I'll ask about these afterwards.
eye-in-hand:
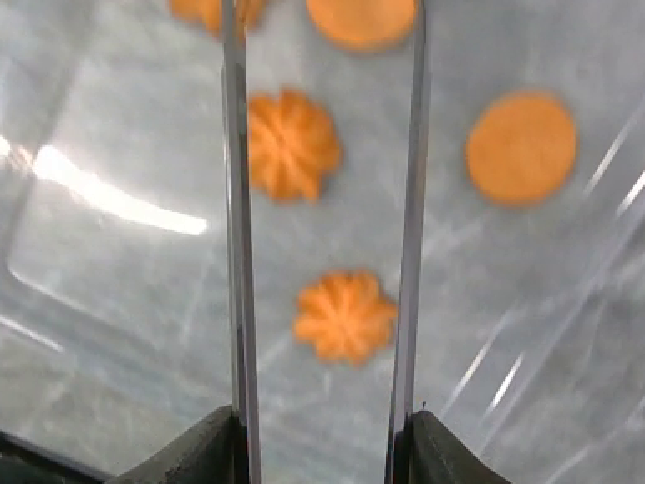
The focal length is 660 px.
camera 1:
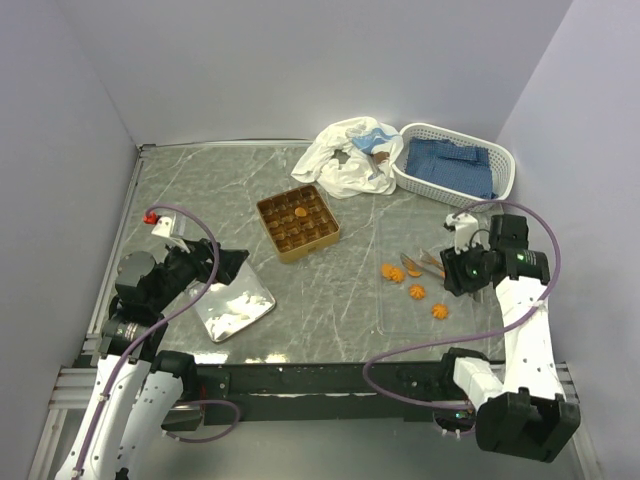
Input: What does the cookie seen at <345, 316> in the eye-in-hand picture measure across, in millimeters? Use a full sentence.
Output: The cookie seen at <345, 316> in the eye-in-hand picture is approximately 41 mm in width.
